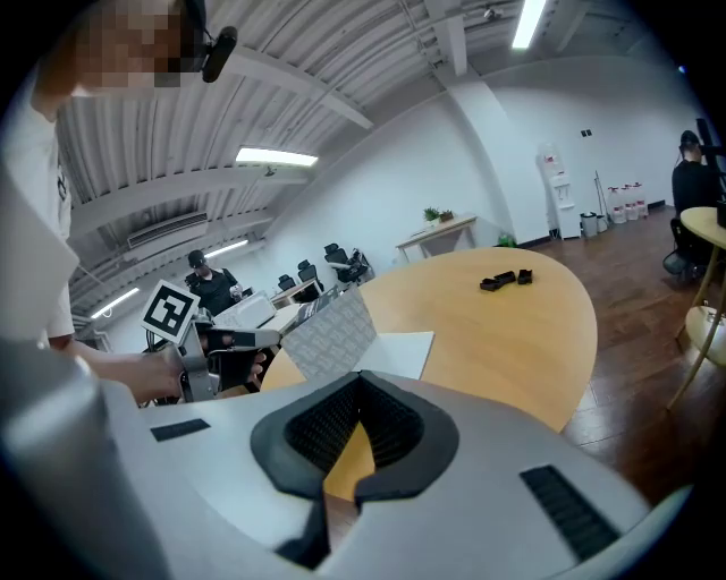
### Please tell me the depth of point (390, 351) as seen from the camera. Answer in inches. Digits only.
14.1

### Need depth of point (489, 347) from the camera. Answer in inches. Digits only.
9.5

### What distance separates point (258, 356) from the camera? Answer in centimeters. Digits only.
24.1

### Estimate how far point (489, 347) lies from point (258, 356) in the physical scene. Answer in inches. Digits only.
15.1

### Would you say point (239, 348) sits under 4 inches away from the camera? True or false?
false

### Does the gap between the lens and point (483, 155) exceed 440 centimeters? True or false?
false

